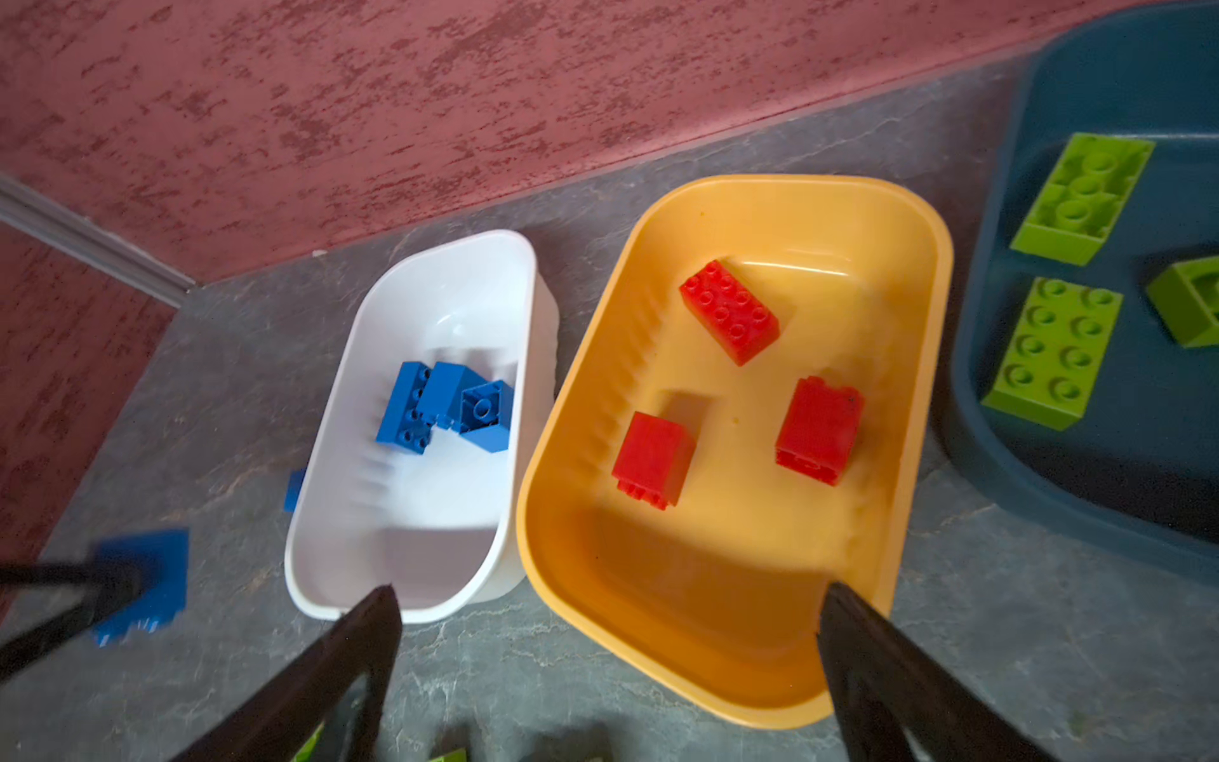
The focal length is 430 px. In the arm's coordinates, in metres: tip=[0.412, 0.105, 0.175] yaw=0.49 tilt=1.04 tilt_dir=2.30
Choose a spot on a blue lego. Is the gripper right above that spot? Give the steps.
Blue lego: at (484, 401)
Spot straight below the gripper: (714, 626)
Error right in the image ≈ -0.126 m
Error up in the image ≈ 0.123 m
Image right, in the arm's axes = (cos(yaw), sin(yaw)) = (cos(0.49), sin(0.49)) = (0.882, 0.471)
Image up, in the arm's axes = (-sin(yaw), cos(yaw)) = (-0.471, 0.882)
Move = error right × image right + error up × image up = -0.126 × (0.882, 0.471) + 0.123 × (-0.471, 0.882) = (-0.169, 0.049) m
Goal = tip + move = (0.412, 0.105) + (-0.169, 0.049) = (0.243, 0.154) m
Distance to move = √((-0.169)² + 0.049²) = 0.176 m
Lined up (within 0.02 m)? 0.176 ≥ 0.02, so no
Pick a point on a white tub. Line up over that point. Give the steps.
White tub: at (404, 519)
Spot straight below the gripper: (714, 626)
Error right in the image ≈ -0.221 m
Error up in the image ≈ 0.068 m
Image right, in the arm's axes = (cos(yaw), sin(yaw)) = (cos(0.49), sin(0.49)) = (0.882, 0.471)
Image up, in the arm's axes = (-sin(yaw), cos(yaw)) = (-0.471, 0.882)
Move = error right × image right + error up × image up = -0.221 × (0.882, 0.471) + 0.068 × (-0.471, 0.882) = (-0.227, -0.044) m
Goal = tip + move = (0.412, 0.105) + (-0.227, -0.044) = (0.185, 0.061) m
Distance to move = √((-0.227)² + (-0.044)²) = 0.231 m
Lined up before moving (within 0.02 m)? 0.231 ≥ 0.02, so no
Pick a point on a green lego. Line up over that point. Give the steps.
Green lego: at (1068, 315)
Spot straight below the gripper: (714, 626)
Error right in the image ≈ 0.186 m
Error up in the image ≈ 0.117 m
Image right, in the arm's axes = (cos(yaw), sin(yaw)) = (cos(0.49), sin(0.49)) = (0.882, 0.471)
Image up, in the arm's axes = (-sin(yaw), cos(yaw)) = (-0.471, 0.882)
Move = error right × image right + error up × image up = 0.186 × (0.882, 0.471) + 0.117 × (-0.471, 0.882) = (0.109, 0.191) m
Goal = tip + move = (0.412, 0.105) + (0.109, 0.191) = (0.521, 0.296) m
Distance to move = √(0.109² + 0.191²) = 0.220 m
Lined up before moving (within 0.02 m)? 0.220 ≥ 0.02, so no
